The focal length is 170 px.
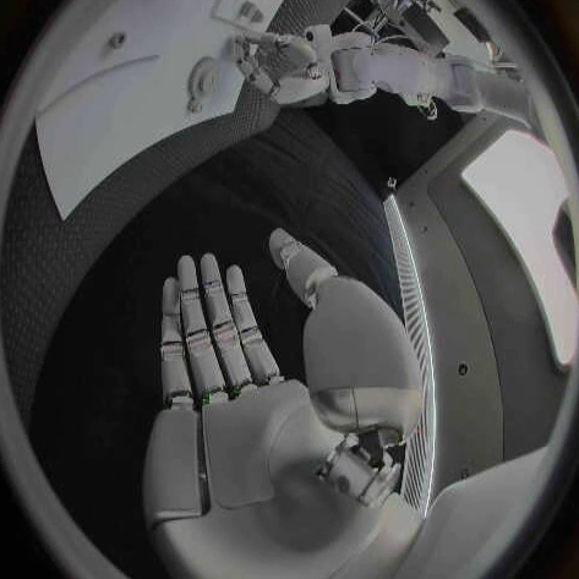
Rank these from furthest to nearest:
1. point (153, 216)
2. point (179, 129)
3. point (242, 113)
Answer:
point (242, 113) → point (153, 216) → point (179, 129)

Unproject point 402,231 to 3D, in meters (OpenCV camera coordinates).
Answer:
(1.640, -0.661, 2.001)

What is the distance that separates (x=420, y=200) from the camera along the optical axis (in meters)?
1.861

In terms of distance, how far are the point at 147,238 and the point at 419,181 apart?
3.250 metres

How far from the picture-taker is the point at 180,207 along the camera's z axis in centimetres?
26.6

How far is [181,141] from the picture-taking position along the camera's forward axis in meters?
0.209

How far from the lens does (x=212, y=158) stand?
1.168ft

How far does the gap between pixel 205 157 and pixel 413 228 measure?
2489mm

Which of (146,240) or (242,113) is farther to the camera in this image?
(242,113)

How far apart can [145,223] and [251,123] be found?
0.432 metres

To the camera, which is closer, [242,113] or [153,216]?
[153,216]

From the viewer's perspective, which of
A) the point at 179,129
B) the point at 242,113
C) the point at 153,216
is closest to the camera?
the point at 179,129

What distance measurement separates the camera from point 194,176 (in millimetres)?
303

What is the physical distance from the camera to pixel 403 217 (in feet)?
6.854

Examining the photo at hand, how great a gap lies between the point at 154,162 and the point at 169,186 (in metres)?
0.081

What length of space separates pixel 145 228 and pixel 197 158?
7.24 inches

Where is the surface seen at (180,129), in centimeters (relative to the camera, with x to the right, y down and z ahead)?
(-18.1, -21.5, 18.5)

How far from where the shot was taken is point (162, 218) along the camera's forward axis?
23.5 centimetres

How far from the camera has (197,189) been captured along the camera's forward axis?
30.6 cm

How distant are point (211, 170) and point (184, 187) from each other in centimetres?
9.7

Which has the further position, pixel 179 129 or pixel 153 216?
pixel 153 216

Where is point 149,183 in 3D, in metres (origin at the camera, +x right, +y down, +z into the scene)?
(-0.237, -0.145, 0.194)

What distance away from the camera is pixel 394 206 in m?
2.345
